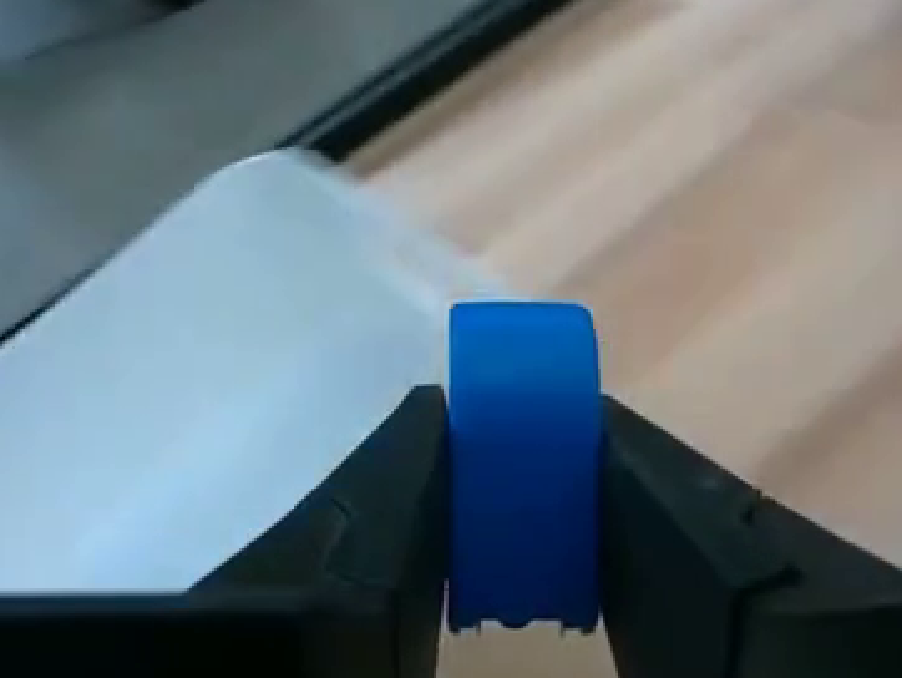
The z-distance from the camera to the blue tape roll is 9.0 centimetres.
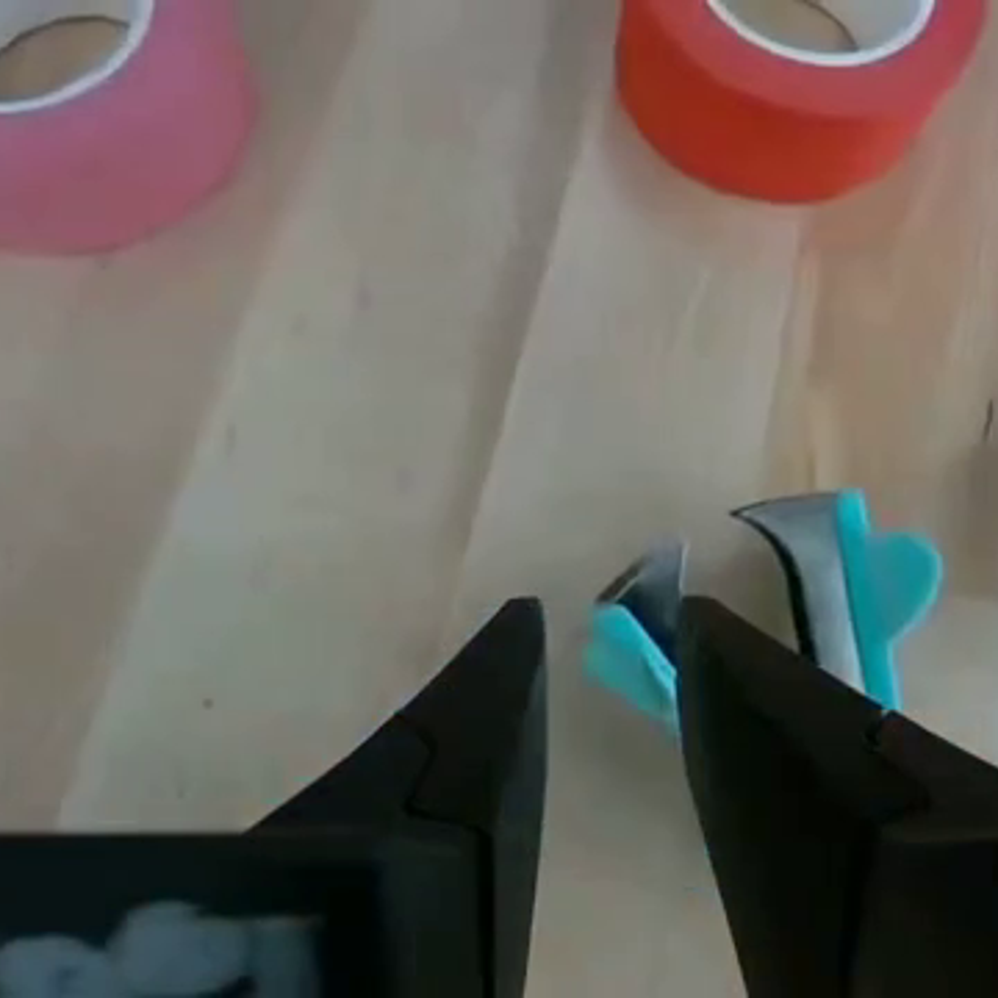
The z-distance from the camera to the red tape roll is 14.0 centimetres.
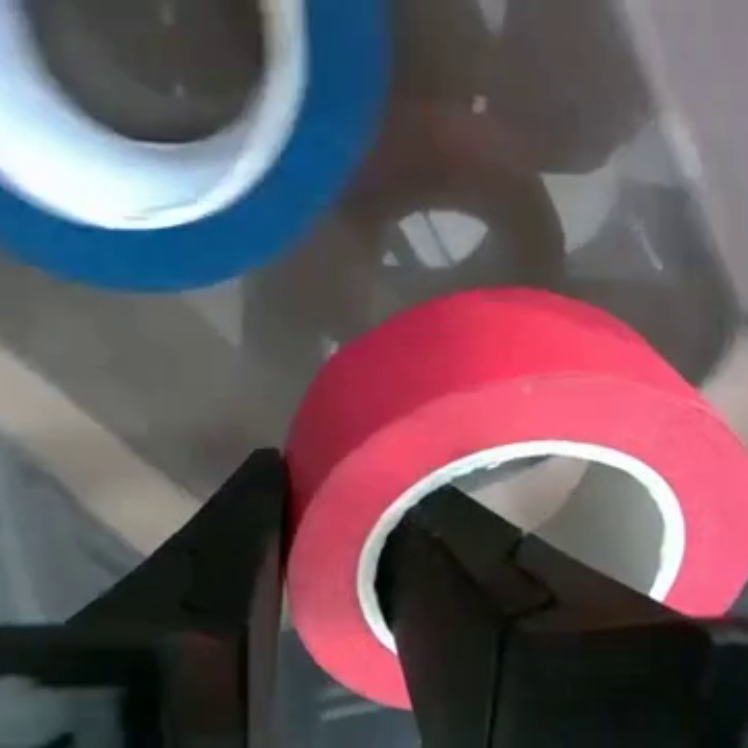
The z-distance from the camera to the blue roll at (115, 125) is 10.8 centimetres.
